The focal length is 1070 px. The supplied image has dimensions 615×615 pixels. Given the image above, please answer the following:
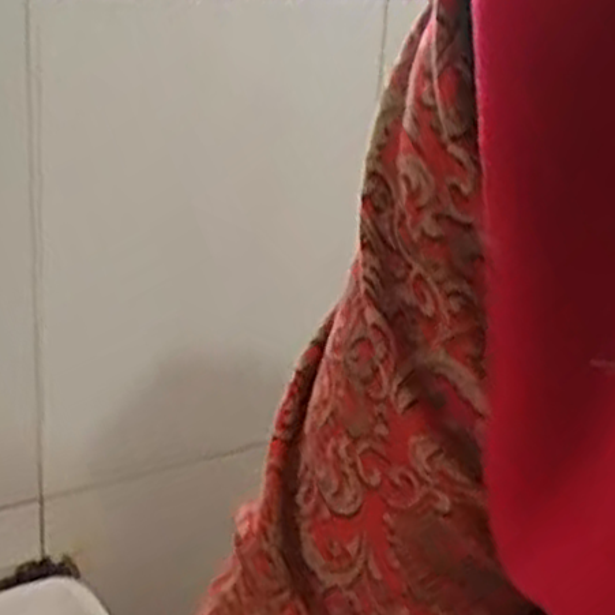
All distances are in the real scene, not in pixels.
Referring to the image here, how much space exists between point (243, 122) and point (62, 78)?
0.626ft

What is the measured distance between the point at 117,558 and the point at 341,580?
46.2cm

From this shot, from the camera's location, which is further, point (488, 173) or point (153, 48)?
point (153, 48)

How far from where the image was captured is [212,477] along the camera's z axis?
77.2 cm

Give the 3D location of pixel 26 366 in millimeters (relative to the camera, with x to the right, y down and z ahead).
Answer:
(-174, 36, 656)

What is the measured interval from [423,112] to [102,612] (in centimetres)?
53.6

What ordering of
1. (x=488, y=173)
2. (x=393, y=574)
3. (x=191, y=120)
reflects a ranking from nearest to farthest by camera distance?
(x=488, y=173), (x=393, y=574), (x=191, y=120)

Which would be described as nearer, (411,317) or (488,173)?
(488,173)

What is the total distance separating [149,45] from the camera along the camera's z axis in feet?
2.138

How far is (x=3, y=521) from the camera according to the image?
688 millimetres

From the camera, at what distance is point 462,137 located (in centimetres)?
25.3

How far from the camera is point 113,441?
2.345 feet

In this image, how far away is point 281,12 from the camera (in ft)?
2.434

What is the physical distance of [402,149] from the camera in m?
0.280

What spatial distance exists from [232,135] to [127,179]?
0.303ft

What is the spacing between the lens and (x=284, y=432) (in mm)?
347

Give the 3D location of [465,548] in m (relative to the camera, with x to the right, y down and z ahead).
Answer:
(0.044, 0.067, 0.295)

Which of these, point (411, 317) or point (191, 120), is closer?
point (411, 317)

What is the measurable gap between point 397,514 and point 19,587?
0.473 m

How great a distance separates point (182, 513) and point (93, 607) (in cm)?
9.2

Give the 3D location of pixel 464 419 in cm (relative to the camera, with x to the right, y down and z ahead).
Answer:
(4.1, 2.9, 28.0)

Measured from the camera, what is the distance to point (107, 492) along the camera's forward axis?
72.5 centimetres

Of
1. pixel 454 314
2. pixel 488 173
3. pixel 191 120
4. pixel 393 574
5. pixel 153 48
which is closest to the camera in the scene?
pixel 488 173
